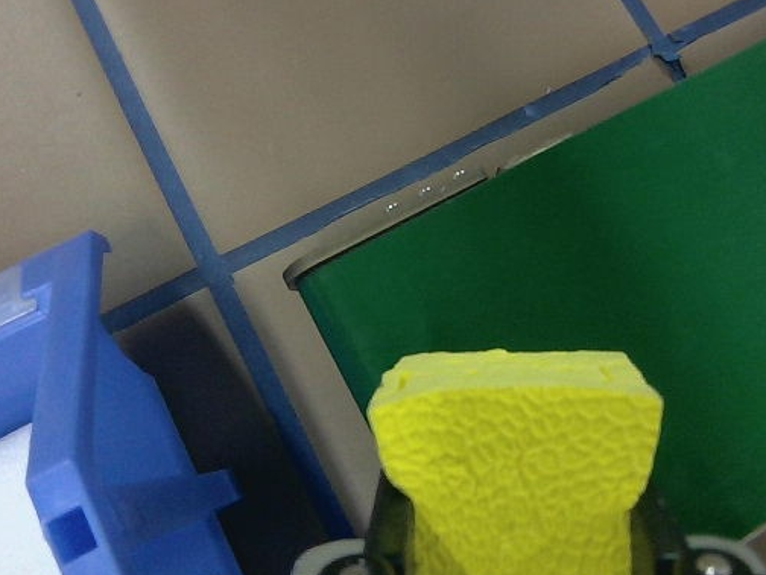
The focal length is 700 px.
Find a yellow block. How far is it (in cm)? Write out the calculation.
Pixel: (519, 454)
Endpoints: (395, 483), (645, 483)
Size in pixels = 645 − 395 = 250 px
Actual size ≈ 5.0 cm
Distance from the camera = focal length × actual size ÷ size in pixels = 700 × 5.0 ÷ 250 = 14.0 cm
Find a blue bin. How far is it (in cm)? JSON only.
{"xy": [123, 504], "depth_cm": 17.7}
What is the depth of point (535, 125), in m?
0.34
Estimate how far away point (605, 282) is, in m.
0.25
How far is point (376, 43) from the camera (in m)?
0.35
